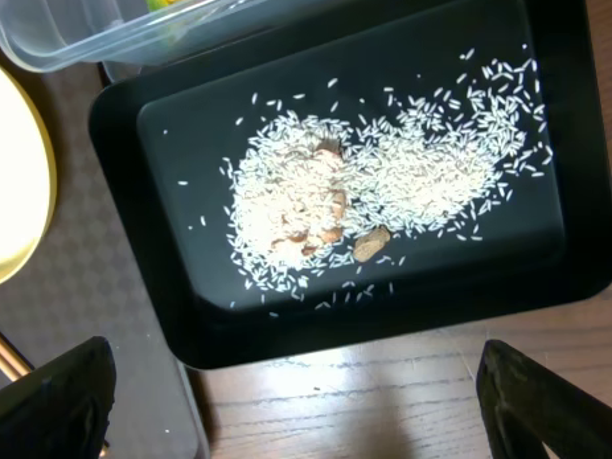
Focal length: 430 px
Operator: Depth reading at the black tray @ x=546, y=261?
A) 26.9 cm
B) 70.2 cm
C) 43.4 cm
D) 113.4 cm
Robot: A)
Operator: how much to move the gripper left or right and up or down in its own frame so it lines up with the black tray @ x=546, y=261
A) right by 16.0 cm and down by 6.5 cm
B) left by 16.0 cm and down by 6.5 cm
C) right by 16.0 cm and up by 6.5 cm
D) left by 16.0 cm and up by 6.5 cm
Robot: A)
